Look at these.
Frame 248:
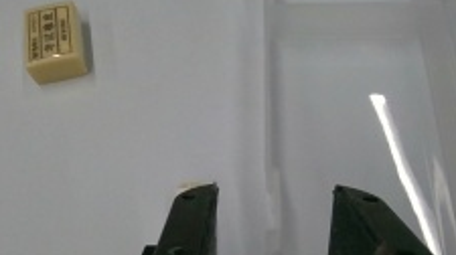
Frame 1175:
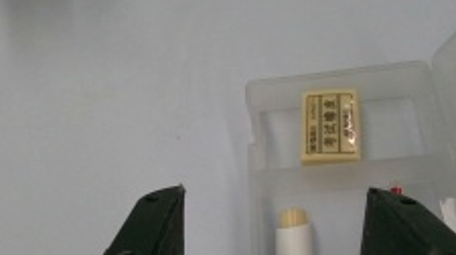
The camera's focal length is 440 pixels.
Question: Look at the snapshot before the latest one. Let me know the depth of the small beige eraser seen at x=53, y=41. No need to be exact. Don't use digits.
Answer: One hundred eighty-five millimetres.

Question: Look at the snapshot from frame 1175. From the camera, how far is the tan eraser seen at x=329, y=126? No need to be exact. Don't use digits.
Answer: One hundred seventy-one millimetres.

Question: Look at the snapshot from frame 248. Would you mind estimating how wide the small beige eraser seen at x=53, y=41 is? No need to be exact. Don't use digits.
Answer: Twenty-four millimetres.

